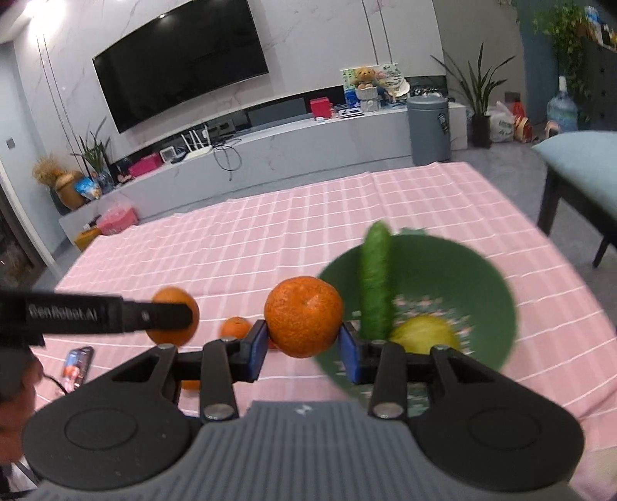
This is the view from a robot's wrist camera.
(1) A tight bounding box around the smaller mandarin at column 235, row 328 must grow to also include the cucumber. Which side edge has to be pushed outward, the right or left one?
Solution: right
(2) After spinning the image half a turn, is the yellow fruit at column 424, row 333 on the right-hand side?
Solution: no
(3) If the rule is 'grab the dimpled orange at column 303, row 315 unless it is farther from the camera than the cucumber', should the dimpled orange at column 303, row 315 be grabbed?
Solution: yes
